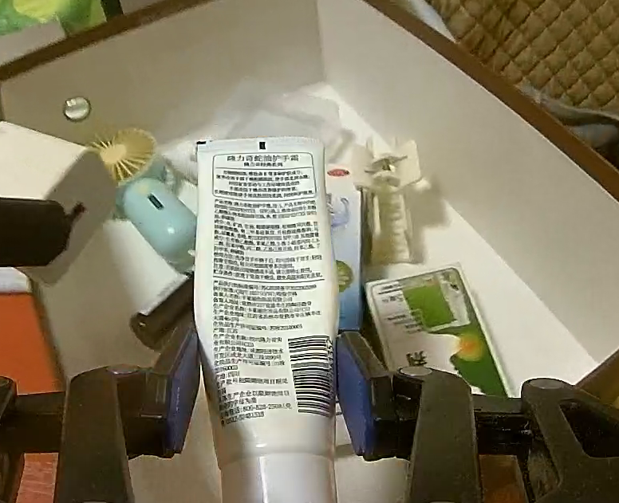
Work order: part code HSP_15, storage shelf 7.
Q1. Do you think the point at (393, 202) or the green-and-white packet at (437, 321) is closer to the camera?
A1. The nearer one is the green-and-white packet.

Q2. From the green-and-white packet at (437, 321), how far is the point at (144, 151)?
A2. Around 22.1 centimeters.

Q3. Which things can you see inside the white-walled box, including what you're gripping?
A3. White tube, small fan, green-and-white packet, blue-and-white box, white plastic item

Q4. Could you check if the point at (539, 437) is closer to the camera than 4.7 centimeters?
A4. No

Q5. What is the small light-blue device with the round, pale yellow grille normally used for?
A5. Blowing air to cool someone

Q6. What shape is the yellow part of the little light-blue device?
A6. It is round, with thin ribs spreading out from the middle.

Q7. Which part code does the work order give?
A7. The work order gives the part code HSP_15.

